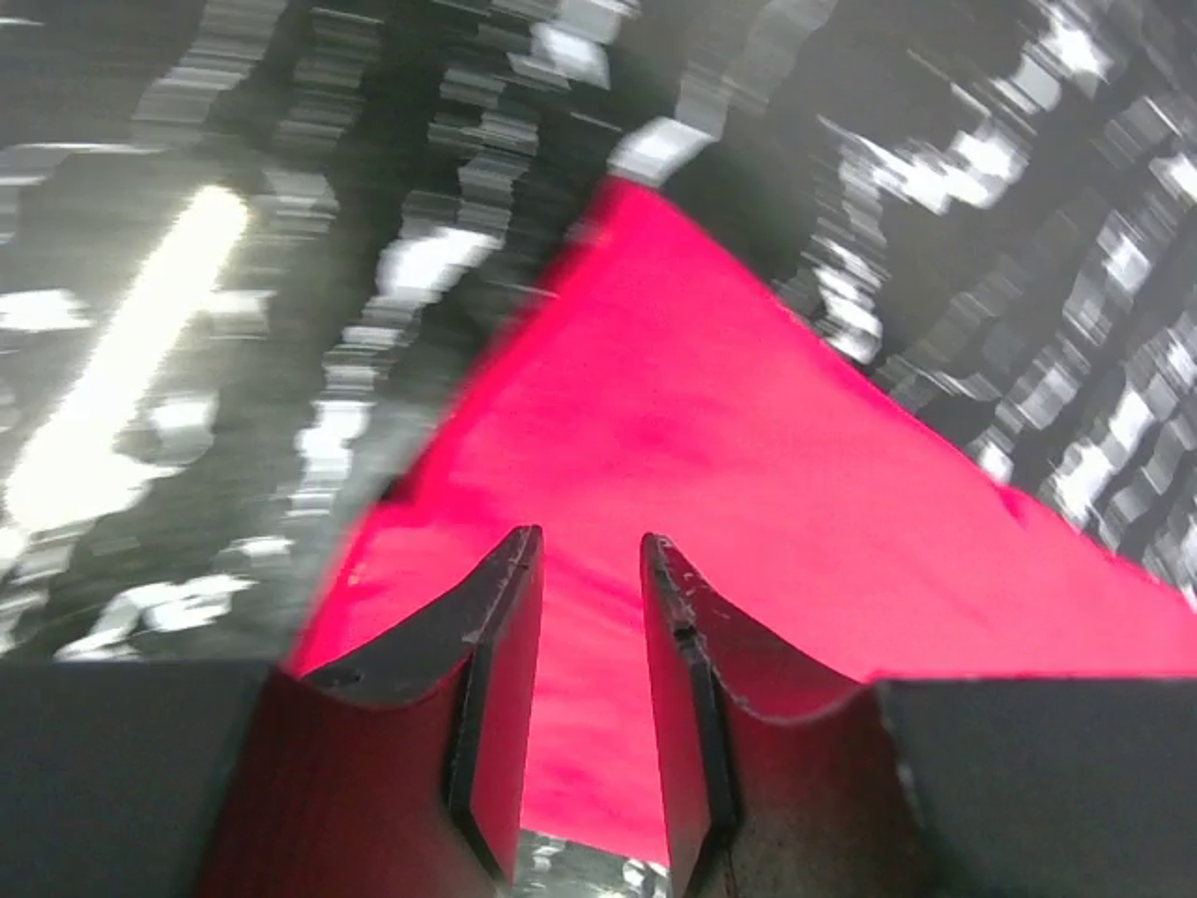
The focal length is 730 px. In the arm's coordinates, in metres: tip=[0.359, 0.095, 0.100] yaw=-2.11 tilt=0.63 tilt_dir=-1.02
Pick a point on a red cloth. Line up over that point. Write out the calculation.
Red cloth: pixel (663, 401)
Where the gripper would land: (504, 433)
Error right in the picture ≈ 0.053 m
Error up in the picture ≈ 0.007 m
Picture right, in the arm's axes = (cos(yaw), sin(yaw)) = (cos(-2.11), sin(-2.11)) = (-0.513, -0.858)
Picture up, in the arm's axes = (-sin(yaw), cos(yaw)) = (0.858, -0.513)
Move = error right × picture right + error up × picture up = 0.053 × (-0.513, -0.858) + 0.007 × (0.858, -0.513) = (-0.021, -0.049) m
Target = tip + move = (0.359, 0.095) + (-0.021, -0.049) = (0.338, 0.046) m
Length of the move = √((-0.021)² + (-0.049)²) = 0.053 m
Lined up before the move (within 0.02 m)? 0.053 ≥ 0.02, so no
